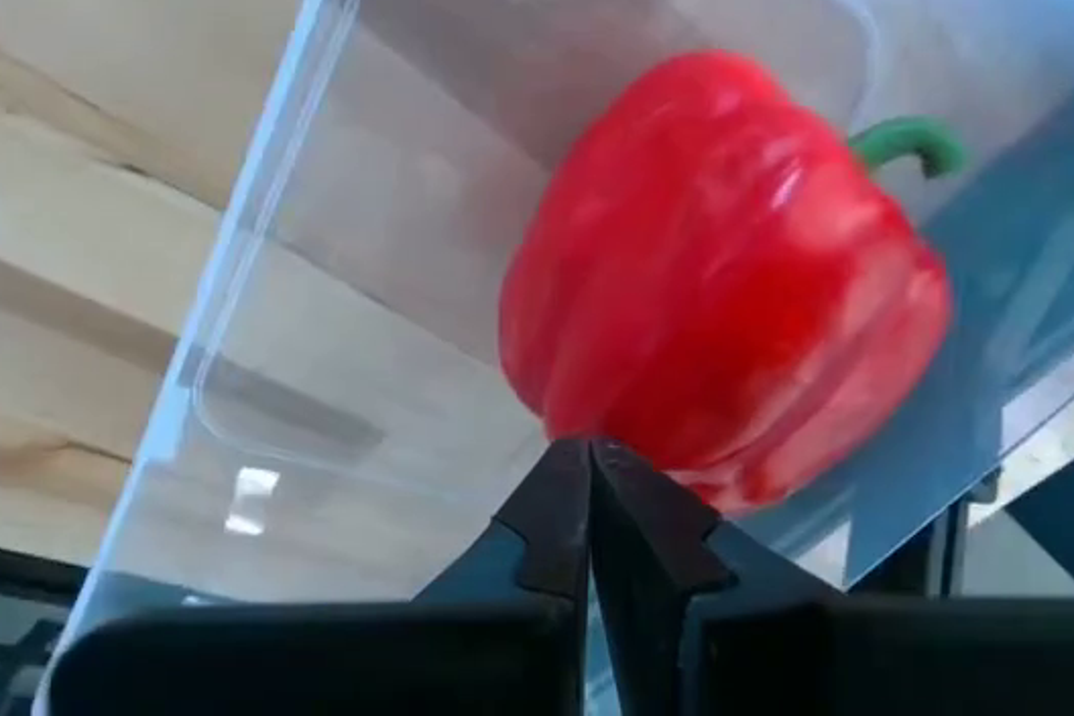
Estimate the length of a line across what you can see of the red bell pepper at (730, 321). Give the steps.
Physical size ≈ 8.3 cm
Edges: (568, 159), (856, 447)
Size in pixels = √((856 - 568)² + (447 - 159)²) = 407 px
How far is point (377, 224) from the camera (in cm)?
15.5
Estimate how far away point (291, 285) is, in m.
0.159
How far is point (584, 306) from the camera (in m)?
0.128
